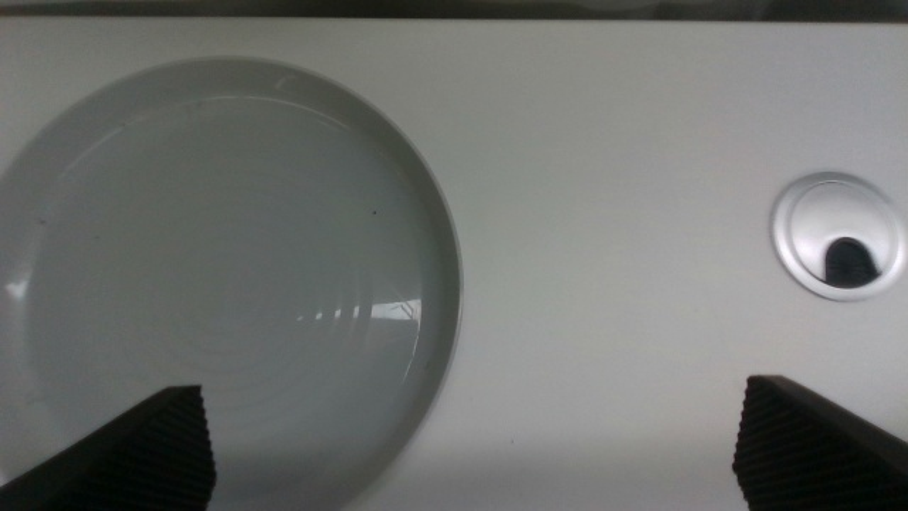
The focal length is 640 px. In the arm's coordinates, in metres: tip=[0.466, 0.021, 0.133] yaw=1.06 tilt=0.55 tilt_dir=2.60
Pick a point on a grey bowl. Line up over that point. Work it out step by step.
Grey bowl: pixel (213, 270)
Where the gripper would land: (464, 404)
Offset right in the picture ~ -0.100 m
Offset up in the picture ~ 0.052 m
Picture right, in the arm's axes = (cos(yaw), sin(yaw)) = (cos(1.06), sin(1.06)) = (0.489, 0.872)
Picture up, in the arm's axes = (-sin(yaw), cos(yaw)) = (-0.872, 0.489)
Move = offset right * picture right + offset up * picture up = -0.100 * (0.489, 0.872) + 0.052 * (-0.872, 0.489) = (-0.094, -0.062) m
Goal = tip + move = (0.466, 0.021) + (-0.094, -0.062) = (0.372, -0.041) m
Length of the move = sqrt((-0.094)**2 + (-0.062)**2) = 0.113 m
Lined up before moving (within 0.02 m)? 0.113 >= 0.02, so no
